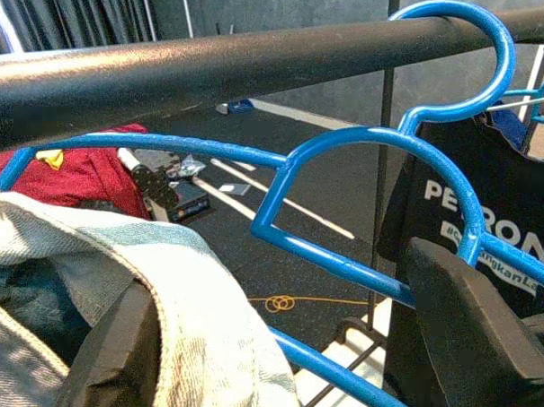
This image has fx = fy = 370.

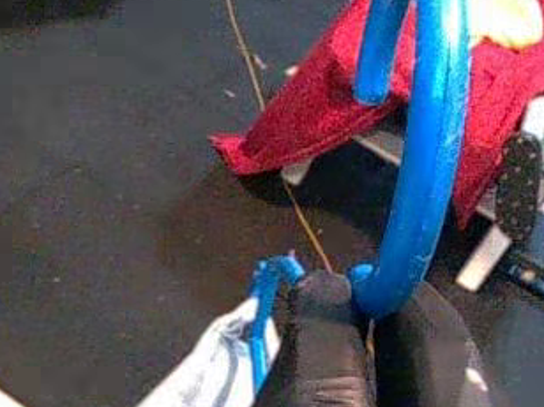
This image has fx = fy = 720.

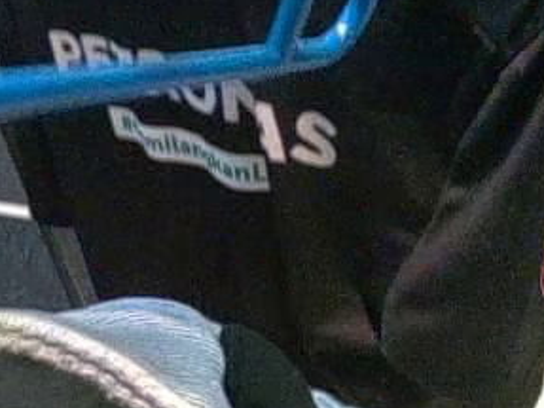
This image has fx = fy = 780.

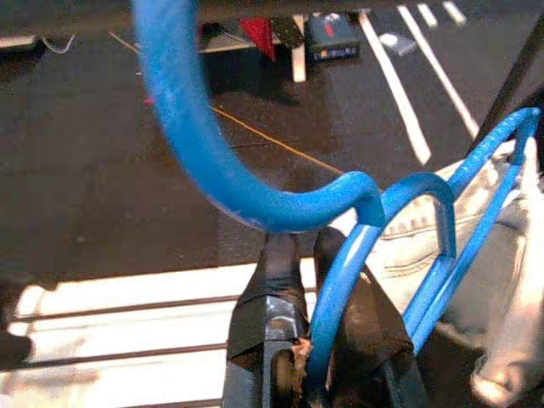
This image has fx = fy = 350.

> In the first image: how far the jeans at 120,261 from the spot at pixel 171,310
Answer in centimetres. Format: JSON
{"result_cm": 2.1}
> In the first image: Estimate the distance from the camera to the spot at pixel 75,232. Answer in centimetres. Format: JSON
{"result_cm": 9.7}
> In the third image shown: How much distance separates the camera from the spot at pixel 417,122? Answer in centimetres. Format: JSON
{"result_cm": 42.5}
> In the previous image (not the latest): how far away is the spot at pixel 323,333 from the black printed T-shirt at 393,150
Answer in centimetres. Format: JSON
{"result_cm": 15.3}
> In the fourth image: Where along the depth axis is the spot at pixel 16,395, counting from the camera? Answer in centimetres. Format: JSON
{"result_cm": 85.6}
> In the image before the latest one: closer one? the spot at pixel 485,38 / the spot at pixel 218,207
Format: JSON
{"result": "spot at pixel 485,38"}
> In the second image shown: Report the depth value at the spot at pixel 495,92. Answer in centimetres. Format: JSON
{"result_cm": 117.9}
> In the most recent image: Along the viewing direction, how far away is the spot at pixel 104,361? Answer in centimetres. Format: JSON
{"result_cm": 86.9}
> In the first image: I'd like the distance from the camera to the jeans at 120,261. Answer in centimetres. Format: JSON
{"result_cm": 9.0}
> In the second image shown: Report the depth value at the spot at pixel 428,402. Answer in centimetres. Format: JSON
{"result_cm": 7.0}
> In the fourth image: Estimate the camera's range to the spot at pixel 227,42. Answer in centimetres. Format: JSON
{"result_cm": 122.1}
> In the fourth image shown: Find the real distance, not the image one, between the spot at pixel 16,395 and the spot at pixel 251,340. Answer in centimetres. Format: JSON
{"result_cm": 111.6}
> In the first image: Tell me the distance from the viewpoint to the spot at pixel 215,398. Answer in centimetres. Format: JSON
{"result_cm": 7.9}
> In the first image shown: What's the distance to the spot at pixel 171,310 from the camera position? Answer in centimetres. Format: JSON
{"result_cm": 7.9}
